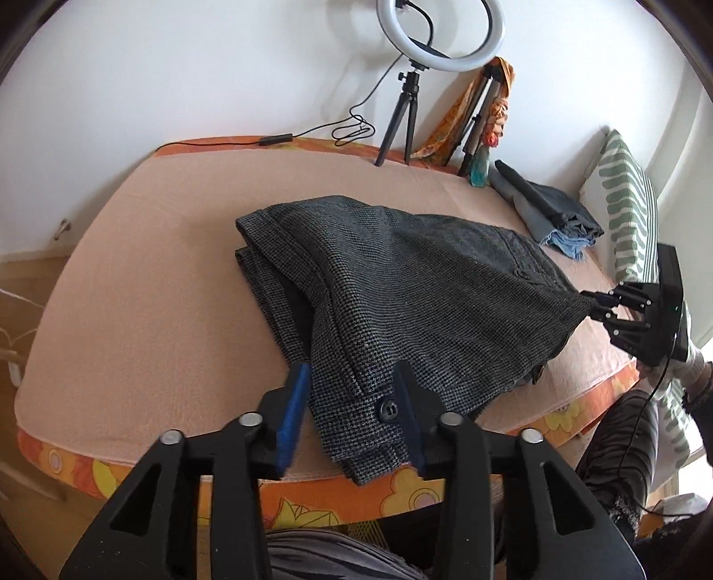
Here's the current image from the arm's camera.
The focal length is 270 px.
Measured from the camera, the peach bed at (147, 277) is 242 millimeters away.
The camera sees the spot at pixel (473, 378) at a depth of 196 millimeters.
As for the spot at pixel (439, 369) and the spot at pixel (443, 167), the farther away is the spot at pixel (443, 167).
